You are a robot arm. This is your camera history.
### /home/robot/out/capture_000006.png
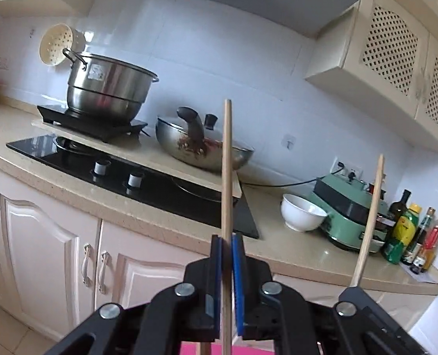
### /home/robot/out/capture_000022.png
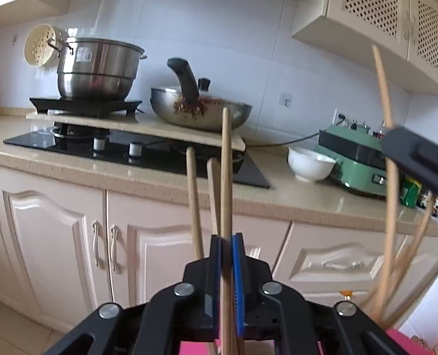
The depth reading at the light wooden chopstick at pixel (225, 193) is 138 mm.
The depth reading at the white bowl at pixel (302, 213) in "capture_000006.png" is 661 mm.
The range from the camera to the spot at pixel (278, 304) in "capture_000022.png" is 70 mm.
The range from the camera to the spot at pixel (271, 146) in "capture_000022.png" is 1003 mm.
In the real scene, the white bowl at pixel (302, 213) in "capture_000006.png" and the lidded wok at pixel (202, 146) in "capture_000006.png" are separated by 339 mm, point to point.
